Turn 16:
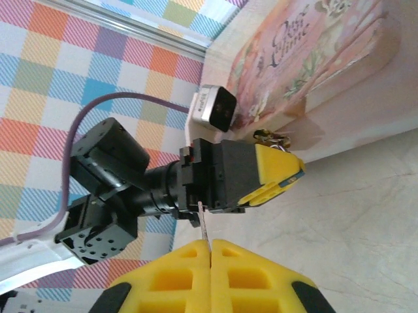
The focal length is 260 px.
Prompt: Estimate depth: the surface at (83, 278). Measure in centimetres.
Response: 72.2 cm

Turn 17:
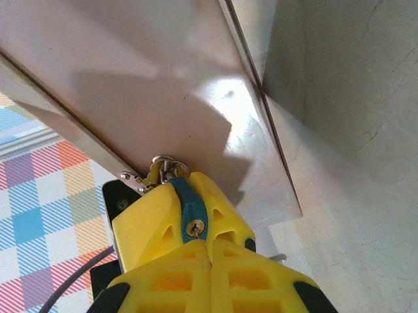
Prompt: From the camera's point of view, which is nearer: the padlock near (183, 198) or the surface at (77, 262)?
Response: The padlock near (183, 198)

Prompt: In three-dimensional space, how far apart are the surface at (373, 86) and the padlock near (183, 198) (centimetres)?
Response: 11.6 cm

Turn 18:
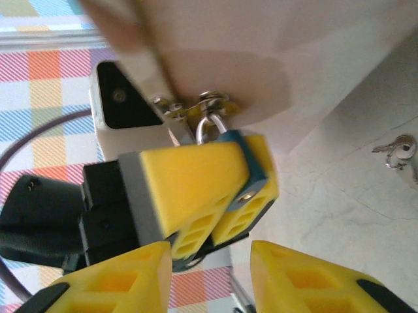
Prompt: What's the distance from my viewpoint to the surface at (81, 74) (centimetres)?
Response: 76.4 cm

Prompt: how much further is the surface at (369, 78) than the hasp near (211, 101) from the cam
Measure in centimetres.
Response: 6.3 cm

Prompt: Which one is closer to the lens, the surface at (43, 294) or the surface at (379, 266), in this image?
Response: The surface at (43, 294)

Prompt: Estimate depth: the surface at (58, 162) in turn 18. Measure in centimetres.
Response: 72.3 cm

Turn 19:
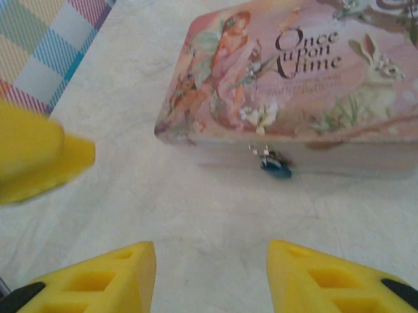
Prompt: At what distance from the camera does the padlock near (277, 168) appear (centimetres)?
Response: 25.2 cm

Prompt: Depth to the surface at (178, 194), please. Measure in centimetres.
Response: 34.3 cm

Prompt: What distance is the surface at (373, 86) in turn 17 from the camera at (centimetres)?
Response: 13.5 cm

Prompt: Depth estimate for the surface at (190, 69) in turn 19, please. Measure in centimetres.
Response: 29.5 cm

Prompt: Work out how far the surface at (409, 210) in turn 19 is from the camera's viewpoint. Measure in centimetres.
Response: 22.1 cm

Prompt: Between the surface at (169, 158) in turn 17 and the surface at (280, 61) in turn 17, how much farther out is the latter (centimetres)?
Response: 9.2 cm

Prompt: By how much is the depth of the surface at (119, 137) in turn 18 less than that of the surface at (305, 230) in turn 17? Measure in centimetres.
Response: 18.9 cm

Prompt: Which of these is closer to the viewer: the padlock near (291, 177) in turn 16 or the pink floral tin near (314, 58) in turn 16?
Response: The pink floral tin

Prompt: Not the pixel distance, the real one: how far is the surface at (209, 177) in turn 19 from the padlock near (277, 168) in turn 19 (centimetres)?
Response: 10.4 cm

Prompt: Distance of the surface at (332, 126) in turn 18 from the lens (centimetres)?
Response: 20.6 cm

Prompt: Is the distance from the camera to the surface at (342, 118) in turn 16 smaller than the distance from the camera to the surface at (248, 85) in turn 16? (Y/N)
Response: Y

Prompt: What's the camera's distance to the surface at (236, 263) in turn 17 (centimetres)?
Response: 7.3 cm

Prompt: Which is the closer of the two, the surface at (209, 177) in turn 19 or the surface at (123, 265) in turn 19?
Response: The surface at (123, 265) in turn 19

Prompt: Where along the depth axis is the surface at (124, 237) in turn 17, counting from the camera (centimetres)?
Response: 11.6 cm

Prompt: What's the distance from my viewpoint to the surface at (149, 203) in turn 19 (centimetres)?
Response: 36.2 cm

